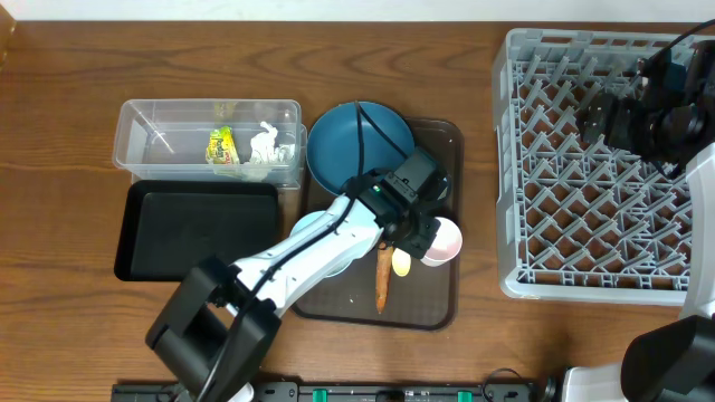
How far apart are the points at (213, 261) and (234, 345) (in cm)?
7.5
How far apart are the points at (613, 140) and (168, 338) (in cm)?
58.1
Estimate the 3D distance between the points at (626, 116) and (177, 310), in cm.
58.5
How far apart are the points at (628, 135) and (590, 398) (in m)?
0.33
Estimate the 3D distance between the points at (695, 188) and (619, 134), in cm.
18.1
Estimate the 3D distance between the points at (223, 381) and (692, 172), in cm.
48.6
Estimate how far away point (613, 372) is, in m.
0.56
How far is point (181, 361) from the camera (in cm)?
45.8
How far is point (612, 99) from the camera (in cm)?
67.4
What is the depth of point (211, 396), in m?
0.45
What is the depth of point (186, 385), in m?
0.46
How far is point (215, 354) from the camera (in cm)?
44.2
